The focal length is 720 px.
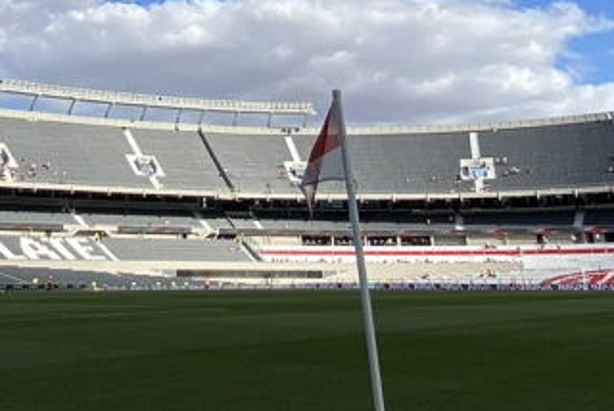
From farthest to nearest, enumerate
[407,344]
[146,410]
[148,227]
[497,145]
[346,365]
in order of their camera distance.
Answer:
1. [497,145]
2. [148,227]
3. [407,344]
4. [346,365]
5. [146,410]

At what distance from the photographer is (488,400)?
7358 millimetres

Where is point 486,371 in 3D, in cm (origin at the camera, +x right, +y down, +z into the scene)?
(218, 210, 947)

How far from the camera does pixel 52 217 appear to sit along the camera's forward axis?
61.2 meters

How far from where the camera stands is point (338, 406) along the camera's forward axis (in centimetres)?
700

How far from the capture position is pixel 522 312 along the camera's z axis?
76.2 ft

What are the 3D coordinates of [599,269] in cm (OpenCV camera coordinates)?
(2325, 543, 6381)

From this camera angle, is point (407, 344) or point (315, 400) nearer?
point (315, 400)

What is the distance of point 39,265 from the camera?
2054 inches

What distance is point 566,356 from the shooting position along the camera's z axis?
446 inches

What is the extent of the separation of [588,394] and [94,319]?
13303 mm

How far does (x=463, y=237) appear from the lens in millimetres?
74493

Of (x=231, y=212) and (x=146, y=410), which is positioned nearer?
(x=146, y=410)

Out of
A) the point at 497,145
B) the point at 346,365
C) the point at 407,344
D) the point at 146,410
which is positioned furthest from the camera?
the point at 497,145

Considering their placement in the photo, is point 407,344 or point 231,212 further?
point 231,212

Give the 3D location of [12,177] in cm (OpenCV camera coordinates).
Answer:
(-2528, -241, 5896)

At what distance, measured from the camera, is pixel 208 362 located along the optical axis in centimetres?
1015

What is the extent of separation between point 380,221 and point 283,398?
6930cm

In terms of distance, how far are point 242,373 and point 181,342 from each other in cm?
400

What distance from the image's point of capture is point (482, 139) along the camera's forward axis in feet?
262

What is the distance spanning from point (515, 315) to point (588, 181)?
5595cm

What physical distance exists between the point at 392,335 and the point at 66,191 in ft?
173

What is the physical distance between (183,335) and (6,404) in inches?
308
